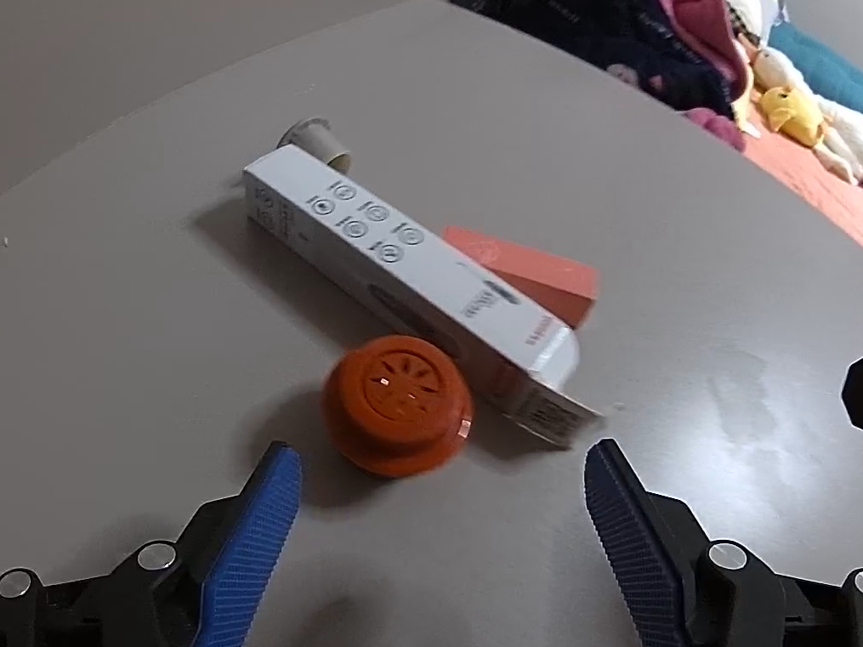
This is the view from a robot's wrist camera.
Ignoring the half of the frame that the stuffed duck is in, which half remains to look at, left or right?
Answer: left
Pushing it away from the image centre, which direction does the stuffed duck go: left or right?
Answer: right
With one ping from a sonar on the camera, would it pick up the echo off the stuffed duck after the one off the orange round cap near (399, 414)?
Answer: yes
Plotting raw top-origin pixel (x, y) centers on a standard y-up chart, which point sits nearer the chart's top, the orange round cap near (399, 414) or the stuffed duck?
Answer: the orange round cap
